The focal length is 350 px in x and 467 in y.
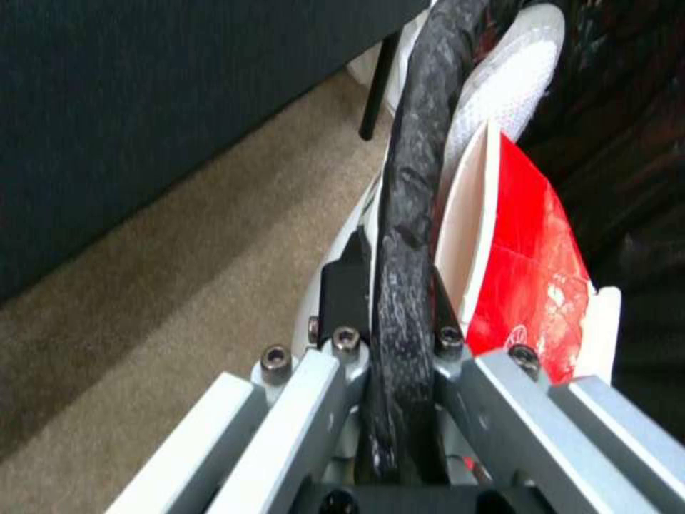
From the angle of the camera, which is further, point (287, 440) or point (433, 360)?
point (433, 360)

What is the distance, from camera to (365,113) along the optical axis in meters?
0.596

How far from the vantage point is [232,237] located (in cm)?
48.8

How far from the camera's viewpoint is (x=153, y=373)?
1.300 feet

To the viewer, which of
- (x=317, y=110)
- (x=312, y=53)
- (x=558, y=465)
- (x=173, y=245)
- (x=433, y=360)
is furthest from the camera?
(x=317, y=110)

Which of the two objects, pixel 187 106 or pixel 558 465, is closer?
pixel 558 465

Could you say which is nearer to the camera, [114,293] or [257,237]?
[114,293]

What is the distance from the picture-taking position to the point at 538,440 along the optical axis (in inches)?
2.60

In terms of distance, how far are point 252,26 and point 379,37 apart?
211 mm

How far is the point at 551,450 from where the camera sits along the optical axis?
0.064 meters

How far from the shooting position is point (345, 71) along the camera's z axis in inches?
26.80

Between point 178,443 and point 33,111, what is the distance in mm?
185

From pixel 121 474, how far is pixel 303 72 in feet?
1.160

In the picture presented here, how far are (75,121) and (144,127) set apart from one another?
4.2 centimetres

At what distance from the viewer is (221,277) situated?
0.462 m

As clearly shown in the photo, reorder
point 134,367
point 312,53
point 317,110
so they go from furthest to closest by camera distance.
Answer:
1. point 317,110
2. point 134,367
3. point 312,53

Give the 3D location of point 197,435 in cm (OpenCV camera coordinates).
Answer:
(-2.9, 2.8, 7.2)

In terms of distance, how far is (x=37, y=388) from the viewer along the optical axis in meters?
0.363

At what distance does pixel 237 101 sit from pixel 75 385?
0.296 m

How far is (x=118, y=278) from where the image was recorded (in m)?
0.429

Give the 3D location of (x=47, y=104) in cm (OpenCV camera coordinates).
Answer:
(-15.3, -6.1, 18.1)

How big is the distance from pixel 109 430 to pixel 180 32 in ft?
1.041

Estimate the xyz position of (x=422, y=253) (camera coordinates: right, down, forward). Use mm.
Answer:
(23, -1, 98)
